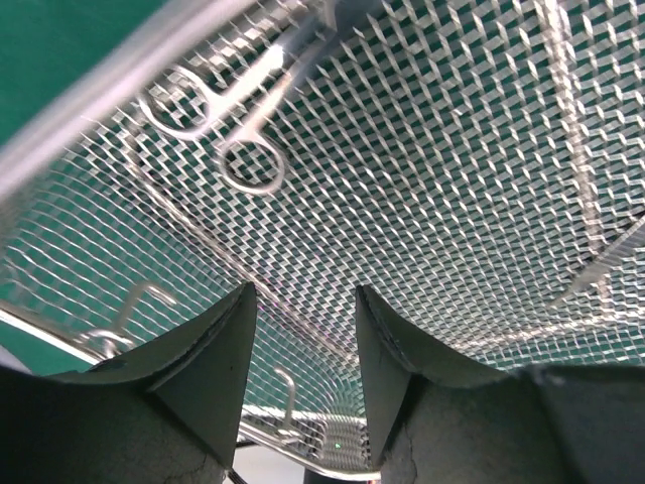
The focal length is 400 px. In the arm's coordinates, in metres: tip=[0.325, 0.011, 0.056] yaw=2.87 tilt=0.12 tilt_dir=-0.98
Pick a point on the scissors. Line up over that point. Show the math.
Scissors: pixel (289, 42)
Where the gripper would land: (319, 217)
Offset right in the image ≈ -0.009 m
Offset up in the image ≈ 0.075 m
Image right, in the arm's axes = (cos(yaw), sin(yaw)) = (cos(2.87), sin(2.87)) = (-0.963, 0.268)
Image up, in the arm's axes = (-sin(yaw), cos(yaw)) = (-0.268, -0.963)
Move = offset right × image right + offset up × image up = -0.009 × (-0.963, 0.268) + 0.075 × (-0.268, -0.963) = (-0.011, -0.075) m
New position = tip + move = (0.325, 0.011) + (-0.011, -0.075) = (0.314, -0.064) m
Distance to move = √((-0.011)² + (-0.075)²) = 0.076 m
Lined up before moving (within 0.02 m)? 0.076 ≥ 0.02, so no
